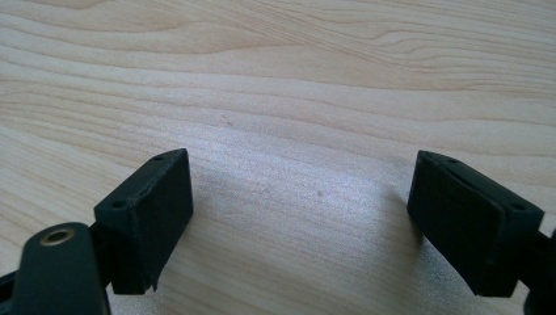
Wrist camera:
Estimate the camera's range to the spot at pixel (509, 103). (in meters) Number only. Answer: 0.124
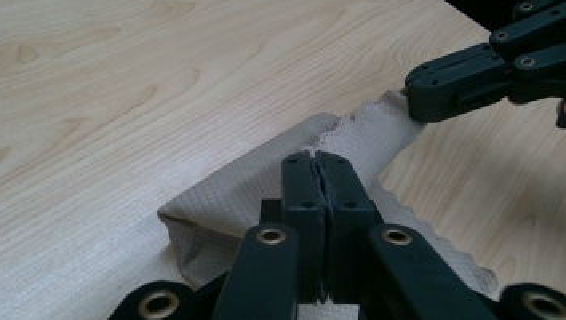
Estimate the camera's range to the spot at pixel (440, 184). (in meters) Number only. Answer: 0.238
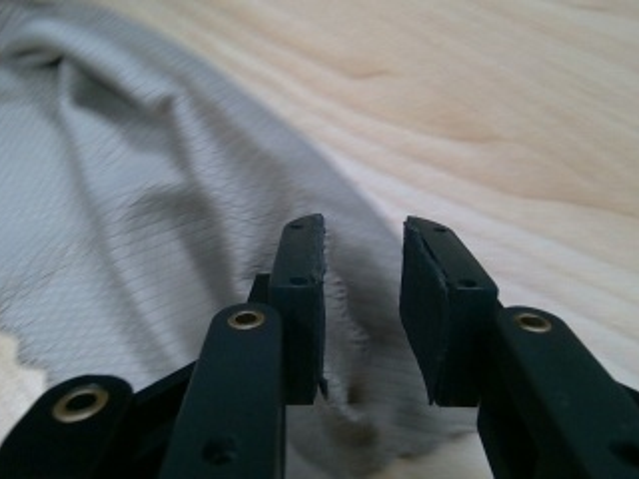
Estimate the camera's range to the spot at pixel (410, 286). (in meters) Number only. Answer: 0.090
